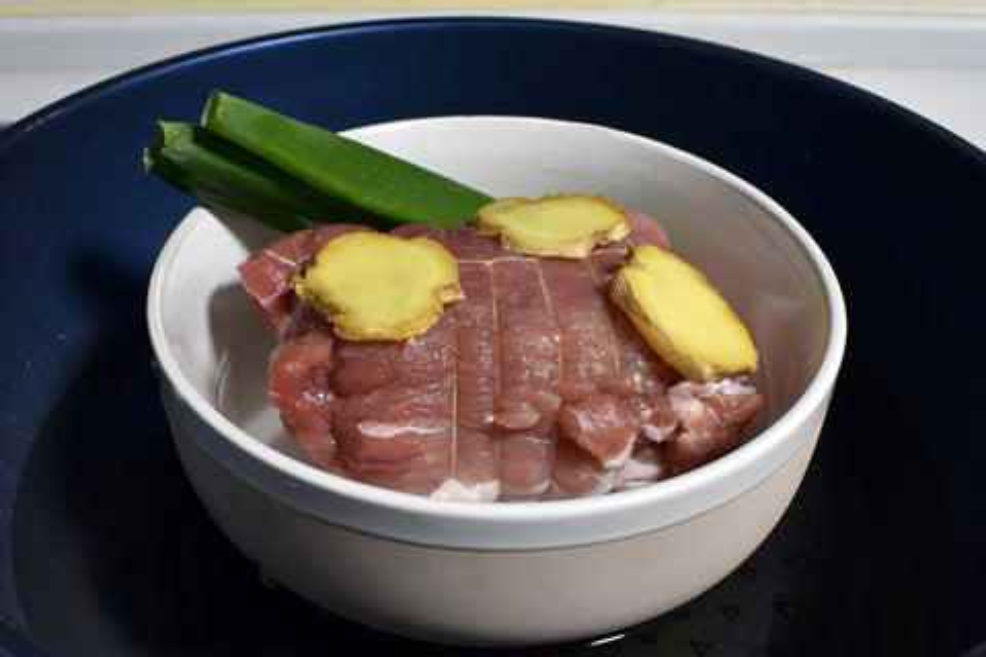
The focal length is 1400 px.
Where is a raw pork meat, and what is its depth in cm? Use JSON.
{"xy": [491, 378], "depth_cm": 36.1}
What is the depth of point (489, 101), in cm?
51.0
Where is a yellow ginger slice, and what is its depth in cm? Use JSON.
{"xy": [381, 286], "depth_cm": 36.3}
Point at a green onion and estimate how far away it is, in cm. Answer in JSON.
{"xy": [344, 165], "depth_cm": 41.3}
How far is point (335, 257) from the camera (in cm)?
37.0
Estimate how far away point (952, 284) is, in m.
0.41
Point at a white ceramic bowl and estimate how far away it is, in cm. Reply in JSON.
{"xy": [506, 543], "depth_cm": 31.4}
